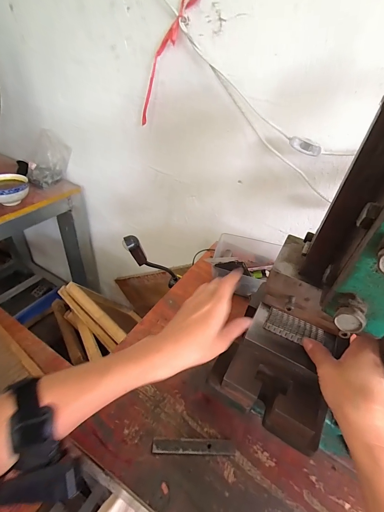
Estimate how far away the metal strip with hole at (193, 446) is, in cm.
32.2
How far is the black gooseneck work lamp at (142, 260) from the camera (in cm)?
46.4
